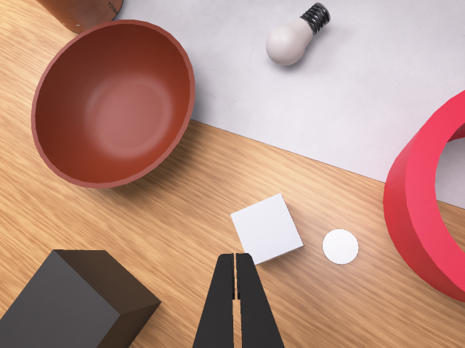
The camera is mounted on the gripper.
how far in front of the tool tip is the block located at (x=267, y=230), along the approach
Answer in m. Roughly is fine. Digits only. 0.04
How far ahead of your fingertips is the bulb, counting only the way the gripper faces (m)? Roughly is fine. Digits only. 0.12
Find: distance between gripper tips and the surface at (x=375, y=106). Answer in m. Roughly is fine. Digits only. 0.13
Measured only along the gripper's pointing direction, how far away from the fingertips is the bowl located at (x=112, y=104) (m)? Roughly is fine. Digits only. 0.14
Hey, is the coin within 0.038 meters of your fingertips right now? no
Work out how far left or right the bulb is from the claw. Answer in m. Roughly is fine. right: 0.04
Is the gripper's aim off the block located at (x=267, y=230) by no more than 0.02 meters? no
